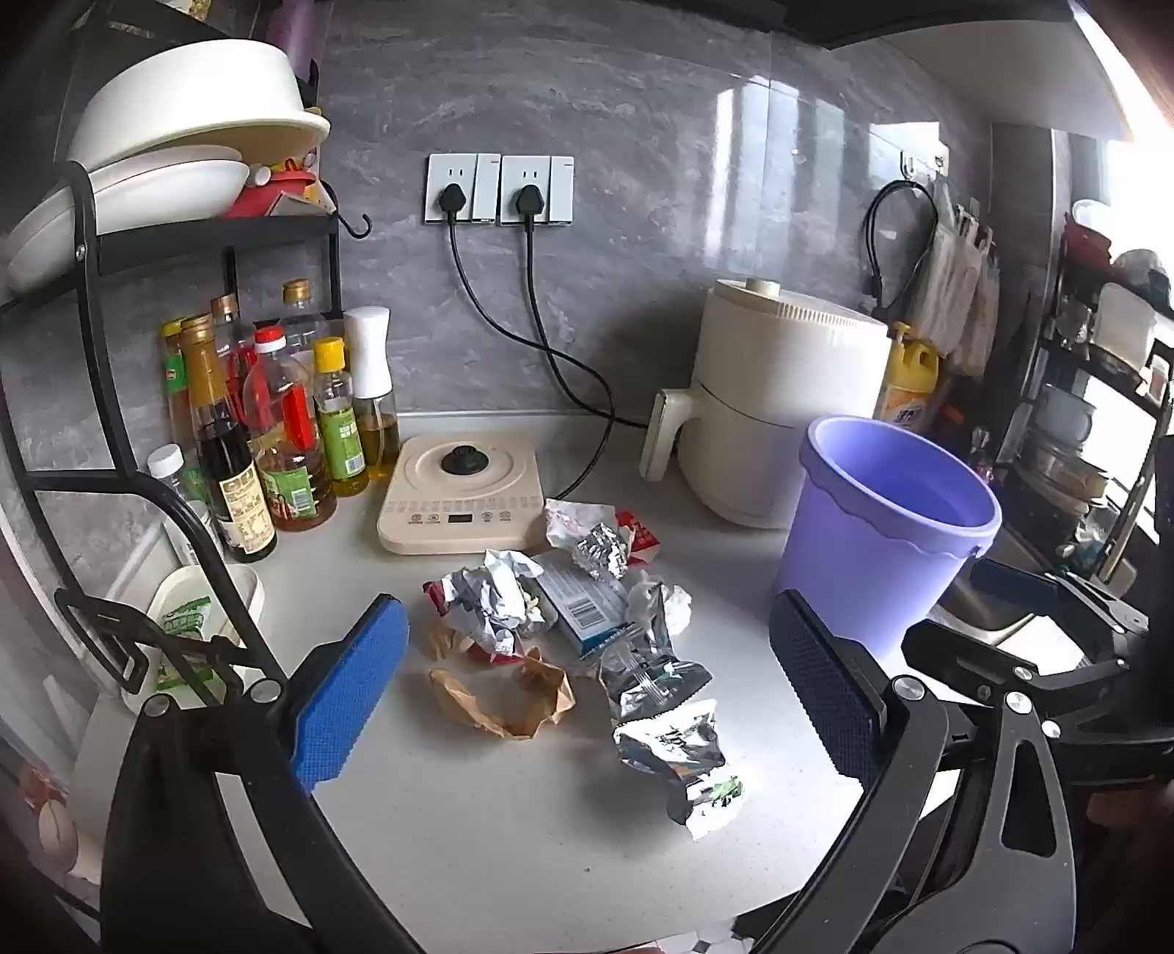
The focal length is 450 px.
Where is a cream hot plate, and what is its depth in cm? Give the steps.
Location: (463, 492)
Endpoints: (385, 496), (541, 490)
Size in pixels = √((541 - 385)² + (496 - 490)²) = 156 px
Actual size ≈ 16.9 cm
Depth = focal length × actual size / size in pixels = 450 × 16.9 / 156 = 48.7 cm
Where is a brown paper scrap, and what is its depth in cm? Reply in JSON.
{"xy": [549, 695], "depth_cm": 26.5}
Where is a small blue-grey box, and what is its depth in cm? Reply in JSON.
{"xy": [588, 610], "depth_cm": 34.7}
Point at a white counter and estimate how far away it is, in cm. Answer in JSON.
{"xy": [514, 845], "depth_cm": 19.6}
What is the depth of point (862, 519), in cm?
26.5
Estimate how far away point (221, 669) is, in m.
0.20
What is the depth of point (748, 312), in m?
0.40
